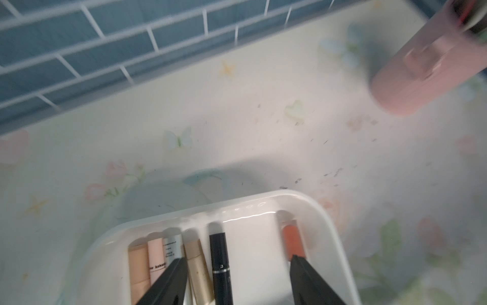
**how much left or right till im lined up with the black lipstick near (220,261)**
2.0 cm left

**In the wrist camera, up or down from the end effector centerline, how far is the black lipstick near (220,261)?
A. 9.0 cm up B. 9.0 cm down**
B.

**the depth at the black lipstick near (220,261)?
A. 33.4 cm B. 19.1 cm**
B.

